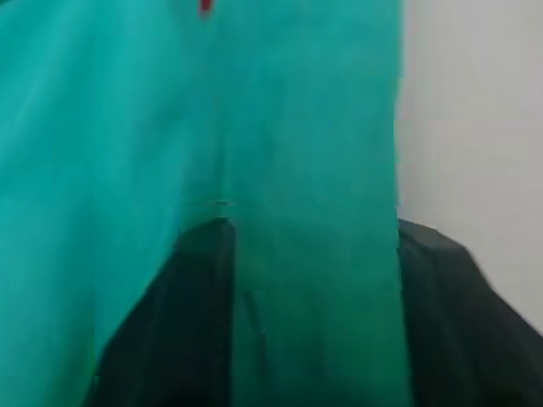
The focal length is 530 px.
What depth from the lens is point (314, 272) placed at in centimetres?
8.8

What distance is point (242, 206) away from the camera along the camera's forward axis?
9.6 cm

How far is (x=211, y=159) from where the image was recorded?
100 millimetres

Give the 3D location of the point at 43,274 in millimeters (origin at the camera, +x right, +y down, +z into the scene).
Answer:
(-38, 12, 88)

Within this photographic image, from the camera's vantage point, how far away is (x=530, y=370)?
0.06 metres

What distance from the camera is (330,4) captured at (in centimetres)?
11.5

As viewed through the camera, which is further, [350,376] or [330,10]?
[330,10]

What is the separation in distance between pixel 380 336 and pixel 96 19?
3.25 inches

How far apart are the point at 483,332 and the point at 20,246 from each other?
0.242 feet

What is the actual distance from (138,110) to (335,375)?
0.195ft

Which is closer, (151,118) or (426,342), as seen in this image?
(426,342)

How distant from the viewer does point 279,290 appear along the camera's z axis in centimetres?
8.9

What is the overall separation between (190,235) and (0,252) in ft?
0.11

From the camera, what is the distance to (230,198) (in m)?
0.10

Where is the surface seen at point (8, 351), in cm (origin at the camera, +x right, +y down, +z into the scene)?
(-4.1, 2.3, 8.2)

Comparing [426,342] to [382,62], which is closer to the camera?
[426,342]

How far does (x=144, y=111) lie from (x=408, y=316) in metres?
0.06

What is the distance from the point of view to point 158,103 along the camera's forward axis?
0.329ft

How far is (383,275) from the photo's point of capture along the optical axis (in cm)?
8.4

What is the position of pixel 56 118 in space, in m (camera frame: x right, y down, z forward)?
(-0.041, -0.016, 0.099)

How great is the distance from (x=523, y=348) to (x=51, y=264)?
7.3 centimetres
